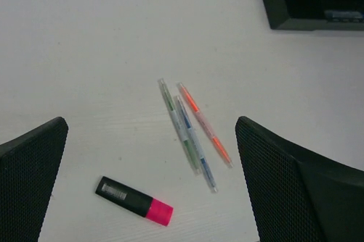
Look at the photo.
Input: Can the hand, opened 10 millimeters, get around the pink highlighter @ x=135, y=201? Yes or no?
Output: no
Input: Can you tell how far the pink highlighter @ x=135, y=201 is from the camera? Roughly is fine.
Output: around 36 centimeters
